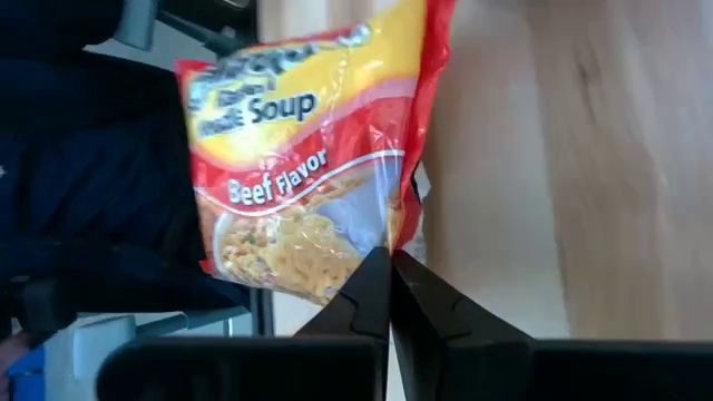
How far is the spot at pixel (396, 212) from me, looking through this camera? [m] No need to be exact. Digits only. 0.11
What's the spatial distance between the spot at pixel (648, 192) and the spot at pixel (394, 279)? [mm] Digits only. 71
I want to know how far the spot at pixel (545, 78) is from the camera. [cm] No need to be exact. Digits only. 11
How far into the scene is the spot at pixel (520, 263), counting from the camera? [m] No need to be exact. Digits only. 0.12
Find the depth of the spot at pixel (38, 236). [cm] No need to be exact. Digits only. 55
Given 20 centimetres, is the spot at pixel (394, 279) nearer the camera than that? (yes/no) Yes.
